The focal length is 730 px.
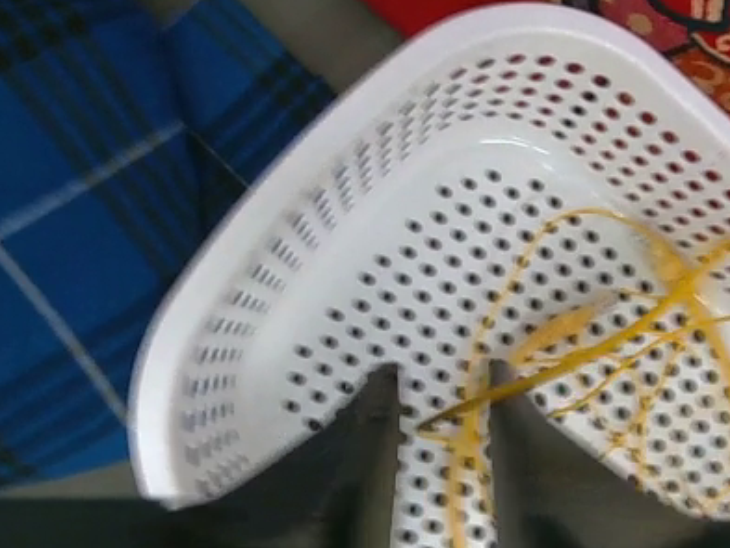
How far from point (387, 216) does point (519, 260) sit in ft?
0.212

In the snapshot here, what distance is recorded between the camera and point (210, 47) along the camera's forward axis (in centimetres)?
31.8

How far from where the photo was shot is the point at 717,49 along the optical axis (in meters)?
0.274

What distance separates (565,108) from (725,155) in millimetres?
69

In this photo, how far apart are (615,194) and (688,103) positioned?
0.075m

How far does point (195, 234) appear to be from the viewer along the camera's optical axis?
28.6 cm

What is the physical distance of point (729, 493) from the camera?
77mm

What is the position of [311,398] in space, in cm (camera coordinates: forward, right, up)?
(32.3, -2.3, -5.5)

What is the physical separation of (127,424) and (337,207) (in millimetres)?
115

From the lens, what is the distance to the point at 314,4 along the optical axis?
0.333 metres

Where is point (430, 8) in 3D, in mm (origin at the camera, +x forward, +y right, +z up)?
(319, 29, 117)

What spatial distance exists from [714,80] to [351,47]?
0.520ft

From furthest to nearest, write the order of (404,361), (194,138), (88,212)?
(404,361)
(194,138)
(88,212)

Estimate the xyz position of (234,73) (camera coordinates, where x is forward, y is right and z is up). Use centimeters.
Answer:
(31.9, -5.5, 8.6)

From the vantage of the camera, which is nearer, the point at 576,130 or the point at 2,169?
the point at 2,169

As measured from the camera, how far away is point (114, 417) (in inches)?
10.88

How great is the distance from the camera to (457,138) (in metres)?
0.328

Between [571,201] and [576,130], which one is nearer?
[576,130]

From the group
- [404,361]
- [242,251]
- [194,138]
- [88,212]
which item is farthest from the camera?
[404,361]

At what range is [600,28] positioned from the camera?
0.256m

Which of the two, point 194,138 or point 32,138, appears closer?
point 32,138

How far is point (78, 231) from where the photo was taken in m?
0.265

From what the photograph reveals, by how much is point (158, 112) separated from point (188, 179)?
2.7 centimetres
